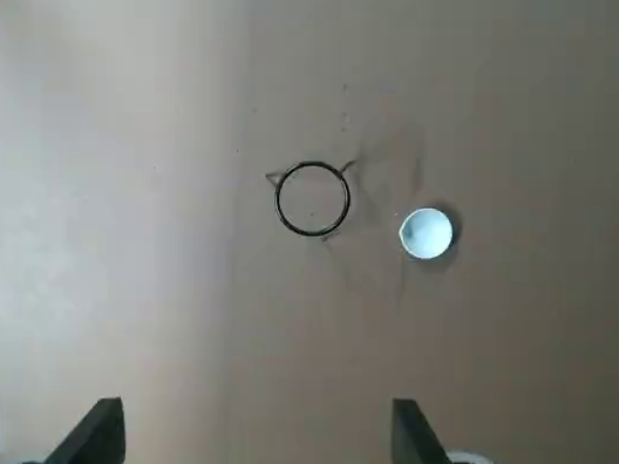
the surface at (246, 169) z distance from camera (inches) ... 24.1
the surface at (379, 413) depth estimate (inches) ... 25.9
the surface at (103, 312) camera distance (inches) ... 25.1
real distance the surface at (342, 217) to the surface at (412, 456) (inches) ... 20.2
